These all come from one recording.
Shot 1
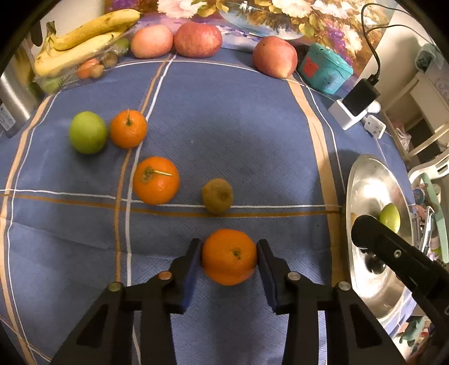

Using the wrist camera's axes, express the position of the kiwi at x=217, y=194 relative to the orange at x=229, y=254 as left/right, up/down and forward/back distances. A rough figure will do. Left 0.01 m, then up 0.04 m, then forward 0.02 m.
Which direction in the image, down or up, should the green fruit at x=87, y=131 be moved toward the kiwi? Down.
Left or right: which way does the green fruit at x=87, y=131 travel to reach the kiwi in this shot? Right.
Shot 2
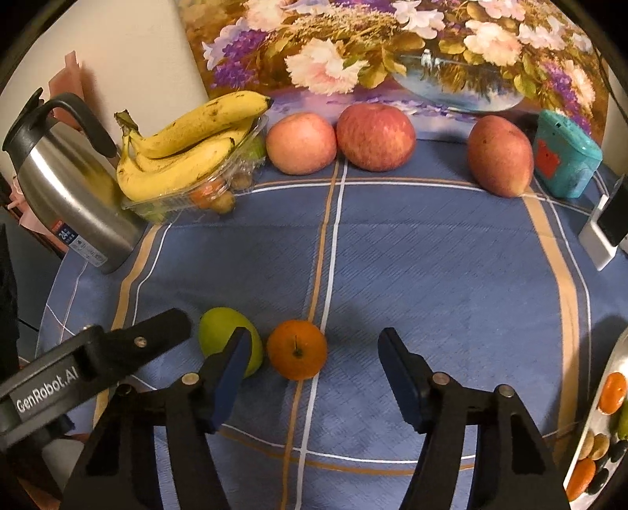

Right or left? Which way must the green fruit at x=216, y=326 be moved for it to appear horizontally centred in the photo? Right.
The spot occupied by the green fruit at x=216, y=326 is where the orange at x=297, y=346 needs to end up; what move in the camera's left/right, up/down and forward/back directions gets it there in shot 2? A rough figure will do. Left 0.05 m, then up 0.01 m, then forward 0.01 m.
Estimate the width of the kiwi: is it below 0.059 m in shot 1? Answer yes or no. Yes.
